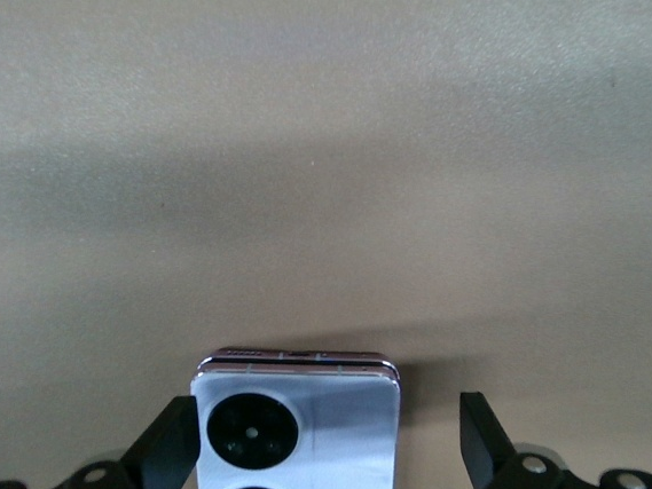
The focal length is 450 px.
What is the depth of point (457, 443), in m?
0.18
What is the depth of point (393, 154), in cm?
14.7
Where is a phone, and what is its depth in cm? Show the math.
Position in the image: (299, 424)
Endpoints: (201, 430), (397, 430)
Apparent span = 397 - 201 = 196 px
Real span ≈ 6.7 cm
Distance from the camera = focal length · real span / apparent span = 450 · 6.7 / 196 = 15.4 cm
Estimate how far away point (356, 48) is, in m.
0.14
